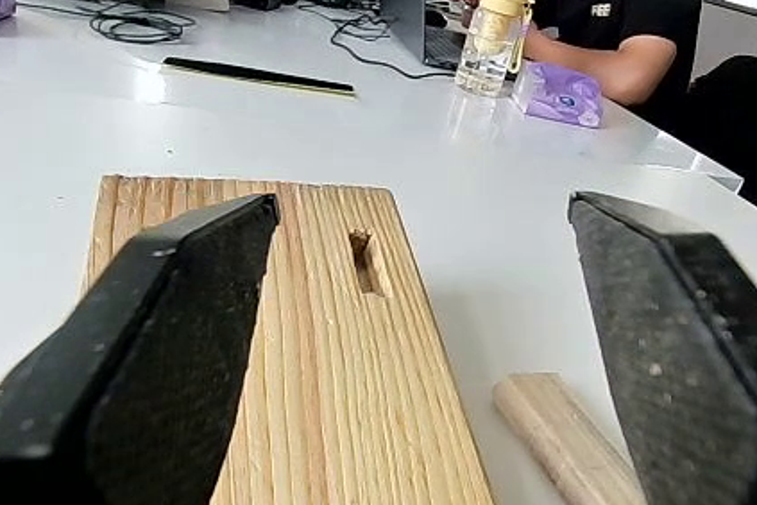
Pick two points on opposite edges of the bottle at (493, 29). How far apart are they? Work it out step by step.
Physical size: about 8.2 cm
Edge pixels: (470, 23), (523, 38)
Size in pixels = sqrt((523 - 470)^2 + (38 - 23)^2) = 55 px
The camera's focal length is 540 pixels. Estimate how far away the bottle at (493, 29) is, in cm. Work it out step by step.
Distance = focal length * physical size / size in pixels = 540 * 8.2 / 55 = 80.5 cm
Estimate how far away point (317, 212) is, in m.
0.28
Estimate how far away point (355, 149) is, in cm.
52.6
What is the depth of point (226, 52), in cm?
69.9
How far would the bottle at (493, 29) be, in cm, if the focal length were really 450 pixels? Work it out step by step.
Distance = focal length * physical size / size in pixels = 450 * 8.2 / 55 = 67.1 cm
